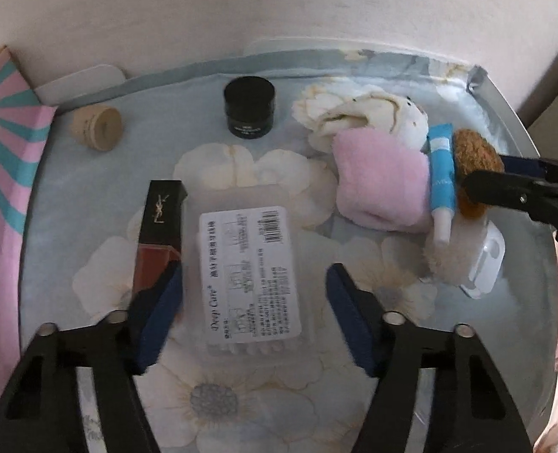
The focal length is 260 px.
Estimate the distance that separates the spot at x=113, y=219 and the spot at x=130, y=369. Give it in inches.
Estimated: 4.7 inches.
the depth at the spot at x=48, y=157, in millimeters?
That's 158 millimeters.
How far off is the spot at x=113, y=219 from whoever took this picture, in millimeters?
It's roughly 148 millimeters from the lens.
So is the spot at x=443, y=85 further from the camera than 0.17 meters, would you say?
Yes
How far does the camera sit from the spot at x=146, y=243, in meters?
I'd estimate 0.127 meters.
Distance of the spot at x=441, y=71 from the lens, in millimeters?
It's 230 millimeters away.
